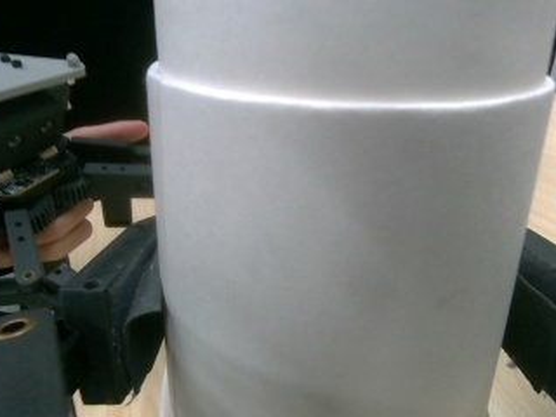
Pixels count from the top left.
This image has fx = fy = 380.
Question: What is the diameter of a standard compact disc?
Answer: A standard compact disc is 12 centimetres in diameter.

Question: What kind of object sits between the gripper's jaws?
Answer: A white cylindrical object

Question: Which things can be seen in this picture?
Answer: White cylinder, black gripper parts, a mechanical device, human fingers, wood-look surface

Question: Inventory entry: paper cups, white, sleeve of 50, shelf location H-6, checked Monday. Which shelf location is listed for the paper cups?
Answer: The paper cups are listed at shelf location H-6.

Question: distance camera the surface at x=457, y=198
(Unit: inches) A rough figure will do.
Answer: 2in

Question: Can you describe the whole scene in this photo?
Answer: A smooth white cylinder with a raised rim fills most of the view, with black gripper parts on either side of it. A person's fingers are visible on the left behind another black mechanical device. The surface below looks like light wood, and the upper left background is dark.

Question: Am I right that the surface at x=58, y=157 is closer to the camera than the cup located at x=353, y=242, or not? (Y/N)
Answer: N

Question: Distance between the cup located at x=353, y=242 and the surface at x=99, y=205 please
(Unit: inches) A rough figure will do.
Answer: 17in

